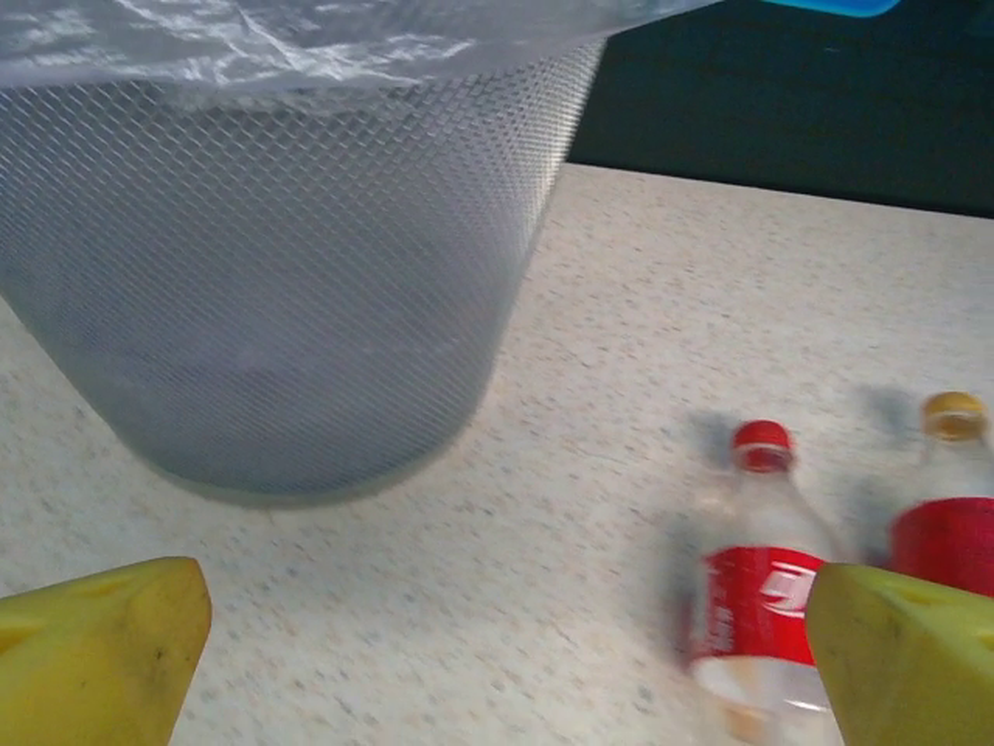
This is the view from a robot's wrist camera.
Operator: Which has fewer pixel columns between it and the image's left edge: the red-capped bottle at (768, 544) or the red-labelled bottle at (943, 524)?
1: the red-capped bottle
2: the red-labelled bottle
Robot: 1
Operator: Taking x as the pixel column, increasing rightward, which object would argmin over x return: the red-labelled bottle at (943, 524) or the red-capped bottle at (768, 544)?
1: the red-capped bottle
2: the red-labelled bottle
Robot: 1
